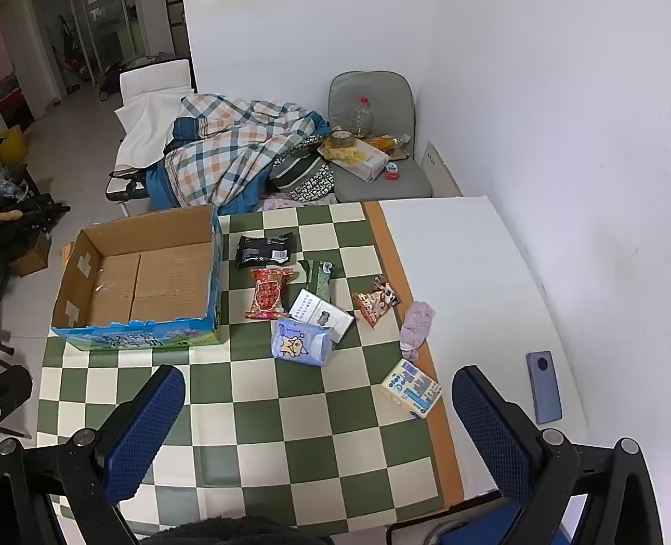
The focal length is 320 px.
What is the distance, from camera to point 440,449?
0.463 meters

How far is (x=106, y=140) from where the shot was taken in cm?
205.6

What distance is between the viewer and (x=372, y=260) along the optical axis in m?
0.665

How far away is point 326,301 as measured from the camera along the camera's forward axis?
574 mm

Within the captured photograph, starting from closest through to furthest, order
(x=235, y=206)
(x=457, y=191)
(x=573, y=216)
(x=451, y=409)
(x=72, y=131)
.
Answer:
(x=451, y=409) < (x=573, y=216) < (x=457, y=191) < (x=235, y=206) < (x=72, y=131)

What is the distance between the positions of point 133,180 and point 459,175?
4.308ft

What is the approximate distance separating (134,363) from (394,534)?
0.749 meters

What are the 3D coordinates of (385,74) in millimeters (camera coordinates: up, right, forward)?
(824, 220, 1140)

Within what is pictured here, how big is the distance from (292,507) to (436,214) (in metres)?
0.697

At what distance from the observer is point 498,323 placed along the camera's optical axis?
23.87 inches

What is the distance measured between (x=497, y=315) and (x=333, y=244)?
0.385 m

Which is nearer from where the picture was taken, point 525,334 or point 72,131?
point 525,334

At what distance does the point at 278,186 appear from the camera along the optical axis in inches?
47.62

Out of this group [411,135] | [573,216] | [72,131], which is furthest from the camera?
[72,131]

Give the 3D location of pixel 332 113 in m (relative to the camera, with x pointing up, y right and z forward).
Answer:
(0.670, -0.004, 1.235)

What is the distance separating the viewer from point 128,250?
0.610 metres

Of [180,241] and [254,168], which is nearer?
[180,241]

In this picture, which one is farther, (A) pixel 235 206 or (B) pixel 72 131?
(B) pixel 72 131

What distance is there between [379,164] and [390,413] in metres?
0.959

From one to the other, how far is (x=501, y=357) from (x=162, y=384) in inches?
24.77

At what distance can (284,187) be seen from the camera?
3.975ft

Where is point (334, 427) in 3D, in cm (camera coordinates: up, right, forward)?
(-25.0, 0.1, 47.7)

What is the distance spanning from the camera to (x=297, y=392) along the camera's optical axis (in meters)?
0.504
